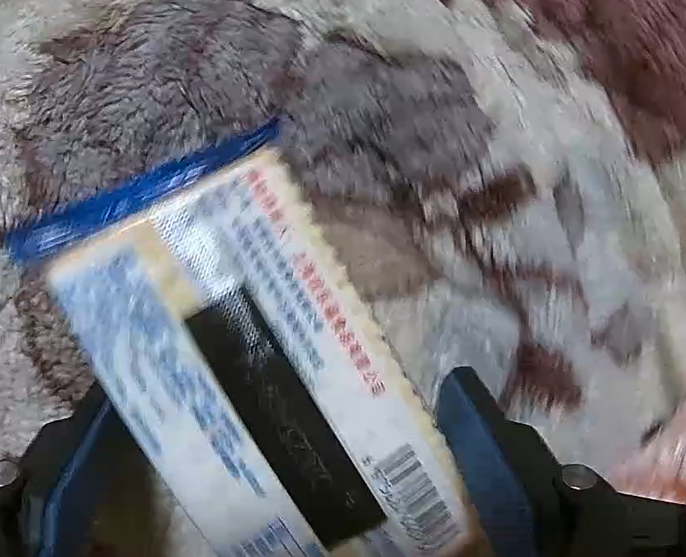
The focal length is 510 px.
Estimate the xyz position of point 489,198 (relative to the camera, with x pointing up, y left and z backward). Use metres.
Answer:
(0.020, -0.037, -0.123)

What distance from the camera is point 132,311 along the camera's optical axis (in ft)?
0.302

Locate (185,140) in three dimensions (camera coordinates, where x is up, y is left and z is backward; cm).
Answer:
(3.3, 3.8, -11.6)

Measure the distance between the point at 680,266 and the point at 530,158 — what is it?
5.9 centimetres

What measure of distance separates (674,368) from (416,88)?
4.39 inches

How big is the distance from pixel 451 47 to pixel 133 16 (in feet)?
0.291

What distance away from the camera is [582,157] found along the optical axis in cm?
12.8

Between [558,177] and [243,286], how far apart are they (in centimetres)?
8.8

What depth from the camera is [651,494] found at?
0.102 m

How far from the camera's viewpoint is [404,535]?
102 millimetres

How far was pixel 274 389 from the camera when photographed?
0.320ft

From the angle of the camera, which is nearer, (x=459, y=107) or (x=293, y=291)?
(x=293, y=291)

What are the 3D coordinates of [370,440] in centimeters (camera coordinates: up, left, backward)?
(-3.3, -0.6, -10.1)

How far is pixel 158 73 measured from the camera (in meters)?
0.117

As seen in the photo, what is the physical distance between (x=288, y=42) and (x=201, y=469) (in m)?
0.102

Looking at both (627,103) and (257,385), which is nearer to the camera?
(257,385)

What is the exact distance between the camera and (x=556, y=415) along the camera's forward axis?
12.2 cm

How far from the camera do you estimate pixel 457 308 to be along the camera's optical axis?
0.117m

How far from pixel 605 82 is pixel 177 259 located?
0.128 m

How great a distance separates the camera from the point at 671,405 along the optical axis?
12.7 cm
